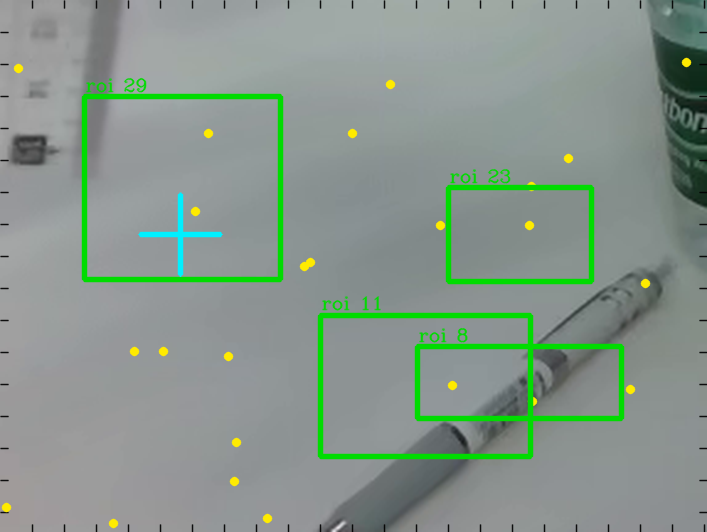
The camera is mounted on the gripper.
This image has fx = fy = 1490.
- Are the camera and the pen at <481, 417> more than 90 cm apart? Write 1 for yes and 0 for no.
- 0
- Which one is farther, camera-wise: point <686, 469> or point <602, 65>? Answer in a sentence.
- Between point <686, 469> and point <602, 65>, the object deeper in the scene is point <602, 65>.
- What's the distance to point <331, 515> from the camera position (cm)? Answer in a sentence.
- Point <331, 515> appears at a camera distance of 39.3 cm.
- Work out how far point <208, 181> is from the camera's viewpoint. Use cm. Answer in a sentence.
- Measured from the camera, point <208, 181> is 57.5 cm away.
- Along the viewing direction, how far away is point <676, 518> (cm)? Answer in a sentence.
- From where the picture was taken, point <676, 518> is about 37.1 cm away.
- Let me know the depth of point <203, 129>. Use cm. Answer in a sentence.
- The scene depth at point <203, 129> is 61.2 cm.
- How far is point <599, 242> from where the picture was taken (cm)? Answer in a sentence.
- Seen from the camera, point <599, 242> lies at a depth of 48.0 cm.
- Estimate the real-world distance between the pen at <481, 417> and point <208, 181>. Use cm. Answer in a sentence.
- Point <208, 181> lies at a distance from the pen at <481, 417> of about 20.4 cm.
